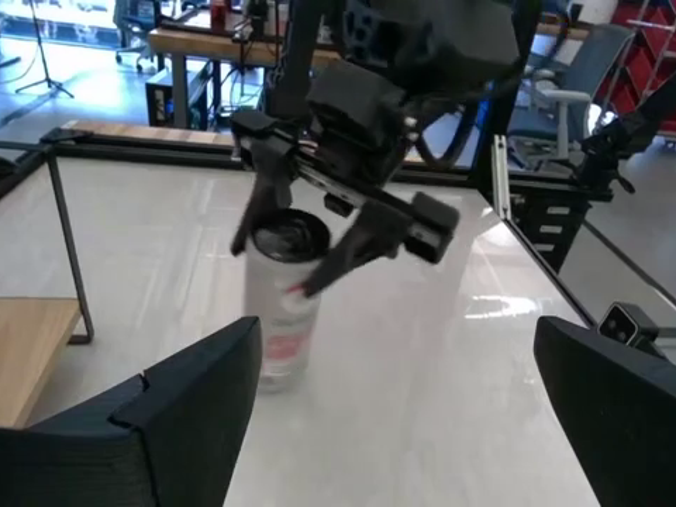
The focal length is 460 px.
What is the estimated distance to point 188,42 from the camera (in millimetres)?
1856

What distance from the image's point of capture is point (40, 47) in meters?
3.70

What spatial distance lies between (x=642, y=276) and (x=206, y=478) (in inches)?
104.60

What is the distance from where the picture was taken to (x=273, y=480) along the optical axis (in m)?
0.33

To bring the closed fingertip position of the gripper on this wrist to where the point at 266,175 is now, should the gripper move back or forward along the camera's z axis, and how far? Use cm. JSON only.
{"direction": "forward", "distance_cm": 20.3}

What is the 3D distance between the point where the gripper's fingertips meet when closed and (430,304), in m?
0.45

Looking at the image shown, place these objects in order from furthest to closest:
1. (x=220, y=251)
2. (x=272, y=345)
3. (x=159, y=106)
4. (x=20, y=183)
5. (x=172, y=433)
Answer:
(x=159, y=106) → (x=20, y=183) → (x=220, y=251) → (x=272, y=345) → (x=172, y=433)

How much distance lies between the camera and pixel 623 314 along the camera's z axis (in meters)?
0.43

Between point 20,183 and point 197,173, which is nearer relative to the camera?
point 20,183

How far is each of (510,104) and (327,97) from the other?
2.122 feet

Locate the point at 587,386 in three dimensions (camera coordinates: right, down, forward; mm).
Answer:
(48, 25, 84)

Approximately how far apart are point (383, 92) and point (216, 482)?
0.810 feet

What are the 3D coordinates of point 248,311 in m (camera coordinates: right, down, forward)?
(-0.067, 0.044, 0.348)

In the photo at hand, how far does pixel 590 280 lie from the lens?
88.13 inches

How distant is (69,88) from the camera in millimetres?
3417

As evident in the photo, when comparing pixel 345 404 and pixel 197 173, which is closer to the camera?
pixel 345 404

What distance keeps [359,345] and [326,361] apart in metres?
0.04

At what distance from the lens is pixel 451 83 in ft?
0.90

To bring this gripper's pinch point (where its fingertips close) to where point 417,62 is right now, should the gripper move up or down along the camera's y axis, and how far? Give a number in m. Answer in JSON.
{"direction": "up", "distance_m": 0.133}

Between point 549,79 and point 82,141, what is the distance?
3.64m

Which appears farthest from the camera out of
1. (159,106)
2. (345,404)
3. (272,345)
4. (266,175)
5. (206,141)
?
(159,106)

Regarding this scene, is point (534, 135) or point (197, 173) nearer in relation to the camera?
point (197, 173)

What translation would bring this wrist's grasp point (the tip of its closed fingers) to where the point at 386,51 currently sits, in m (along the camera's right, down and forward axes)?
(0.015, -0.143, 0.168)

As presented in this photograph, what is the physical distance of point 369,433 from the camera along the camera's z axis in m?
0.38

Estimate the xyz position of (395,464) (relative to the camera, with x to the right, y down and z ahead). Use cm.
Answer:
(4.5, 16.6, 35.4)

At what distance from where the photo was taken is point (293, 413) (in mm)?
383

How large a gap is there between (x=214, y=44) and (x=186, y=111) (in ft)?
1.22
